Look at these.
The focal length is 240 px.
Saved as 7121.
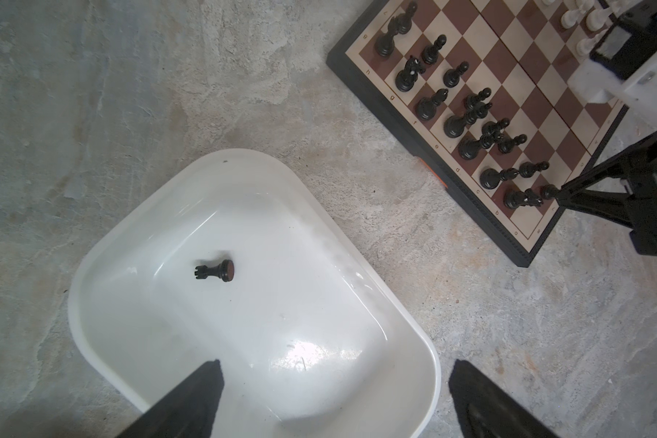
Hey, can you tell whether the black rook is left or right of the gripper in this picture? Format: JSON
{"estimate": "left"}
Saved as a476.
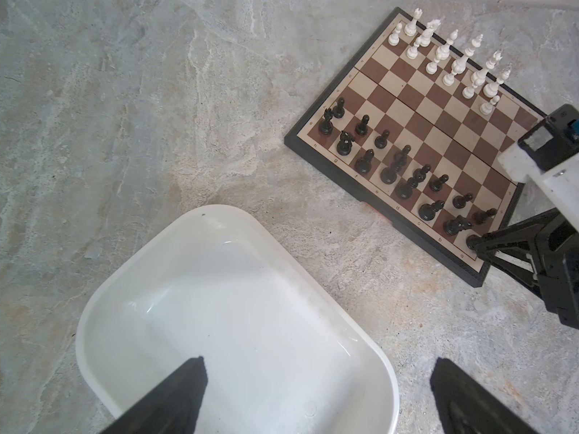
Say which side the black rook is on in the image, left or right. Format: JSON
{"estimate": "right"}
